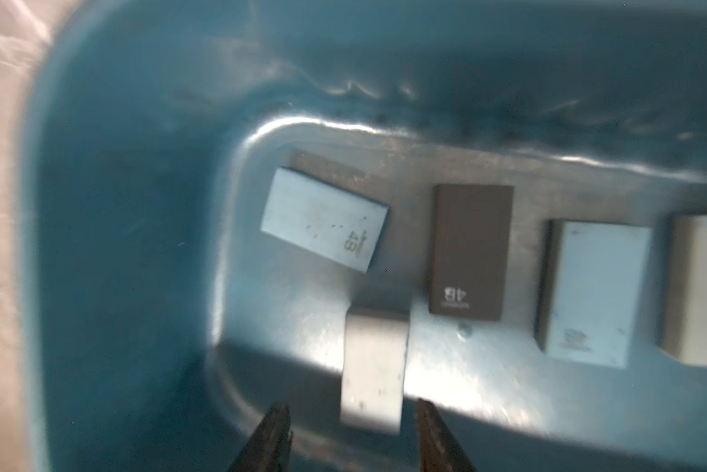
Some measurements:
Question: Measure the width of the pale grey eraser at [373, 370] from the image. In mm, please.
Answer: About 24 millimetres.

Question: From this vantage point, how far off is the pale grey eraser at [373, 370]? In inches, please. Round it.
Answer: About 5 inches.

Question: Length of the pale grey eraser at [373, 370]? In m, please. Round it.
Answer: About 0.05 metres.

